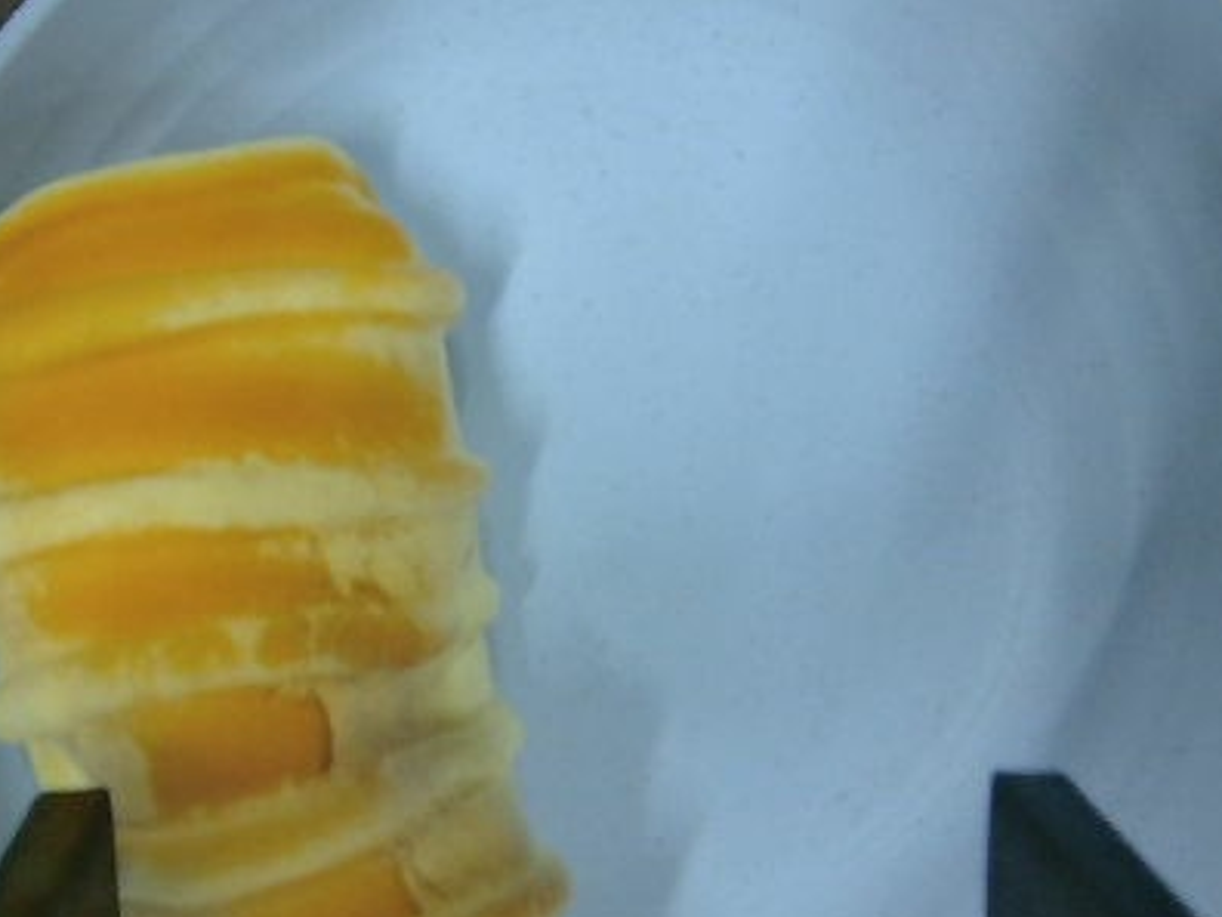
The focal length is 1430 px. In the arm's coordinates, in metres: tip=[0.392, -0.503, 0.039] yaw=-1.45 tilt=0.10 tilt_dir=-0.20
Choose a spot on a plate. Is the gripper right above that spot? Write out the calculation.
Plate: at (933, 362)
Where the gripper would land: (541, 812)
Error right in the picture ≈ 0.059 m
Error up in the picture ≈ 0.048 m
Picture right, in the arm's axes = (cos(yaw), sin(yaw)) = (cos(-1.45), sin(-1.45)) = (0.121, -0.993)
Picture up, in the arm's axes = (-sin(yaw), cos(yaw)) = (0.993, 0.121)
Move = error right × picture right + error up × picture up = 0.059 × (0.121, -0.993) + 0.048 × (0.993, 0.121) = (0.055, -0.053) m
New position = tip + move = (0.392, -0.503) + (0.055, -0.053) = (0.447, -0.556) m
Length of the move = √(0.055² + (-0.053)²) = 0.076 m
Lined up (within 0.02 m)? 0.076 ≥ 0.02, so no
